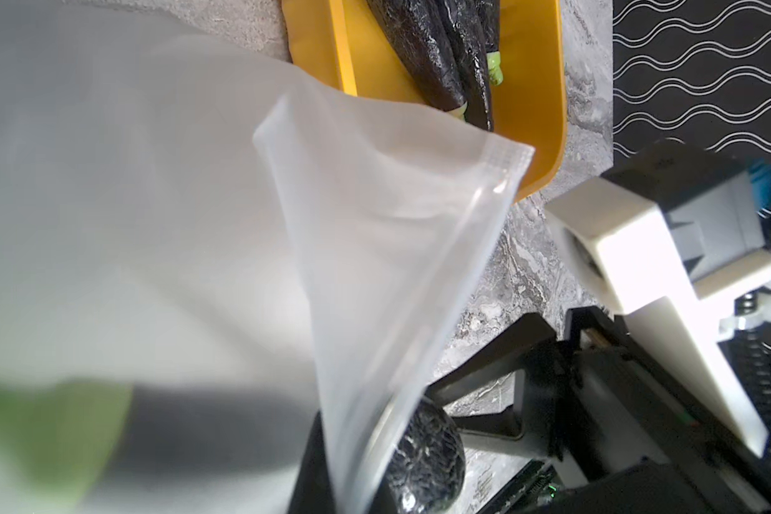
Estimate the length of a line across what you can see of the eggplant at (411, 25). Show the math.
Real size ≈ 3.9 cm
Edges: (386, 36), (439, 14)
Size in the image = sqrt((439 - 386)^2 + (36 - 14)^2) = 57 px
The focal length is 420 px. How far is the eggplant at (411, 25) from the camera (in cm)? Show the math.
Depth = focal length * real size / size in the image = 420 * 3.9 / 57 = 28.7 cm
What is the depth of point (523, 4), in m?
0.359
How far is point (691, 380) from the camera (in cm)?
13.8
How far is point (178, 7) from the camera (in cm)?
22.0
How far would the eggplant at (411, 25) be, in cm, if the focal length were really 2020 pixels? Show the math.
Depth = focal length * real size / size in the image = 2020 * 3.9 / 57 = 138.2 cm
